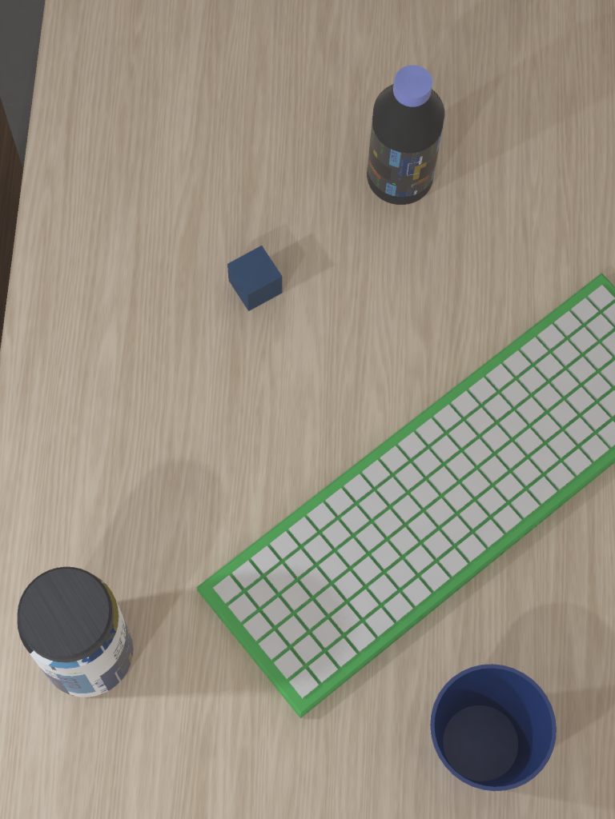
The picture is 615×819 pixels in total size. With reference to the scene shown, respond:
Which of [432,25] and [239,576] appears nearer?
[239,576]

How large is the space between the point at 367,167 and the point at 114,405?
301 mm

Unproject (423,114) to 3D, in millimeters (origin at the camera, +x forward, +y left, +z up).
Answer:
(1269, -92, 235)

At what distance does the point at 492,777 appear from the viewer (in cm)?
121.3

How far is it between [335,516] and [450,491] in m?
0.094

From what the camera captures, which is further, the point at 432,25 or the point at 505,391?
the point at 432,25

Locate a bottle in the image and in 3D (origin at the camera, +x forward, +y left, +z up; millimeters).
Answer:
(405, 137), at (1281, -79, 218)

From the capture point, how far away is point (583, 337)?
1.325 m

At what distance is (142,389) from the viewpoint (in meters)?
1.322

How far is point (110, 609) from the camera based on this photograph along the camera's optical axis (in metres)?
1.115

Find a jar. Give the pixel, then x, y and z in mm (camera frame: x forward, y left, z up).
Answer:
(75, 631), at (1108, 161, -154)

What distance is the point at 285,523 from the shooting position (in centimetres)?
126.9

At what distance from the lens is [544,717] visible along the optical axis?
116.3 centimetres

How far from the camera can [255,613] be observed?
124.4 cm

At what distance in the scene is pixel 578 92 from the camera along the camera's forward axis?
142.5 centimetres

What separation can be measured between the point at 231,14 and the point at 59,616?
61.4cm

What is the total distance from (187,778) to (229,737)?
0.044 m

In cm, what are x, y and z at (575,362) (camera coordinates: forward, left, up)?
(131.7, -22.1, 3.9)
